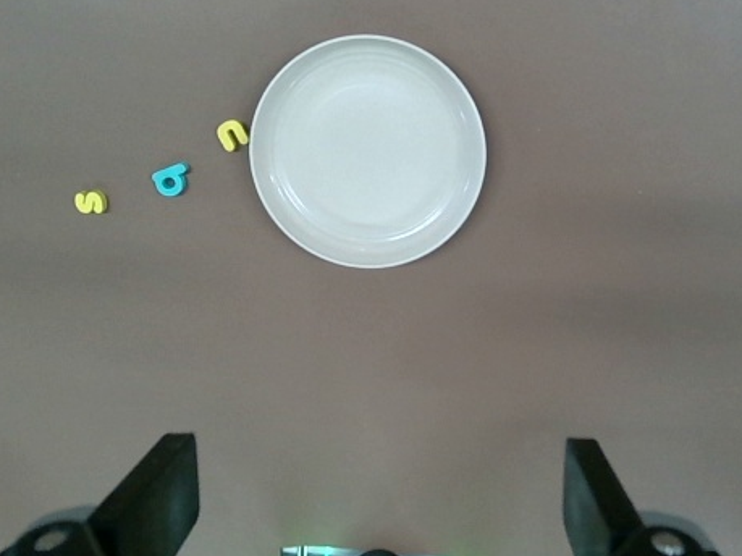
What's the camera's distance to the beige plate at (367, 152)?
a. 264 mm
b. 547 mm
b. 547 mm
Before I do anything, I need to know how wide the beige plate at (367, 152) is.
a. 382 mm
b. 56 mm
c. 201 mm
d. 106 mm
c. 201 mm
